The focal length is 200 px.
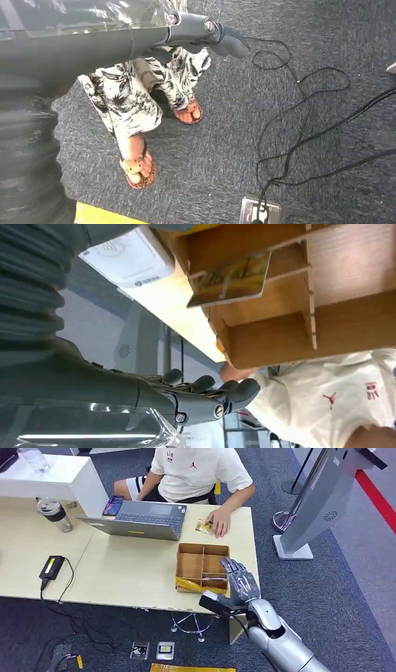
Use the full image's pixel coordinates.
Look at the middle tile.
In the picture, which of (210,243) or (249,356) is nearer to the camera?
(210,243)

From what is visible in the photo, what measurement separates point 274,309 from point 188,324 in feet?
0.710

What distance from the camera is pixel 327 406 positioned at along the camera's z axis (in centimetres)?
64.1

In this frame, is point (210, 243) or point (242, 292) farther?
point (210, 243)

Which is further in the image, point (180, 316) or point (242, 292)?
point (180, 316)

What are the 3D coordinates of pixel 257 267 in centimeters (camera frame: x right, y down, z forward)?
(4.1, -4.8, 14.1)

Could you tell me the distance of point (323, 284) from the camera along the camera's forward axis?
21.0 cm

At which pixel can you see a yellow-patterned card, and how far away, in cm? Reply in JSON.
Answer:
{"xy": [230, 280], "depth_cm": 14.3}

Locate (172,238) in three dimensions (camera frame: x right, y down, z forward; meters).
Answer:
(-0.021, -0.078, 0.158)

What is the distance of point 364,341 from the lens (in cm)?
20.1

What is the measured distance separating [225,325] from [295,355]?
0.089 m

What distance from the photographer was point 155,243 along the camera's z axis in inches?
8.37

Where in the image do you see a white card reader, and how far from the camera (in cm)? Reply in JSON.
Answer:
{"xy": [128, 259], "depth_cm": 21.9}

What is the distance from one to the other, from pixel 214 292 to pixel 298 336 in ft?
0.457

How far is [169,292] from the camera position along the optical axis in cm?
31.9

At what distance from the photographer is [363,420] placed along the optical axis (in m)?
0.637

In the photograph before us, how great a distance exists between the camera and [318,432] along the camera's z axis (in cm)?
62.4

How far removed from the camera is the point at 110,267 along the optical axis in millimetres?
228

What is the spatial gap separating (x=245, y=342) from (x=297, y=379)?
1.740 feet
